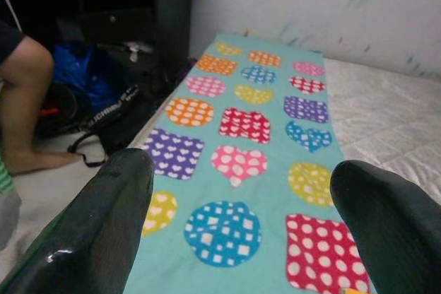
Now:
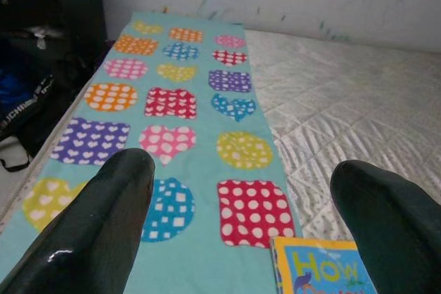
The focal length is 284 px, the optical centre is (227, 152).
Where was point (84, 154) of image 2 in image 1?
[160, 164]
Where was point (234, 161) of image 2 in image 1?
[306, 195]
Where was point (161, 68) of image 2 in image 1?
[238, 89]
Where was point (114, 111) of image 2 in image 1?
[191, 126]
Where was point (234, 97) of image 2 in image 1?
[310, 126]
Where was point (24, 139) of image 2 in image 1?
[104, 139]
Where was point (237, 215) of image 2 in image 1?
[306, 254]
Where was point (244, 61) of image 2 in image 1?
[322, 90]
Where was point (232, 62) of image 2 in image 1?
[309, 90]
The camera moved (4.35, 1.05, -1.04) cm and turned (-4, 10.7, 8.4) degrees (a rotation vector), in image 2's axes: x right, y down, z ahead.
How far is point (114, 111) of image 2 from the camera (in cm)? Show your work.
Match in image 1: (191, 126)
Lens distortion: small
Without the rotation = (191, 126) rotated by (4, -10.7, -8.4) degrees = (130, 114)
Parallax in x = 130 - 114 = 16 px
Pixels from centre = 130 - 227 = -97 px
Depth = (focal length * move right - pixels from centre * move ahead) / parallax = (284 * 4.35 - (-97) * (-1.04)) / 16 = (1235.4 - 100.88) / 16 = 1134.52 / 16 = 70.9 cm
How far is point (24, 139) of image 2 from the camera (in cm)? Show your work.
Match in image 1: (104, 139)
Lens distortion: small
Without the rotation = (104, 139) rotated by (4, -10.7, -8.4) degrees = (32, 141)
Parallax in x = 32 - 24 = 8 px, too small to triangulate
Estimated depth ~ 110.5 cm
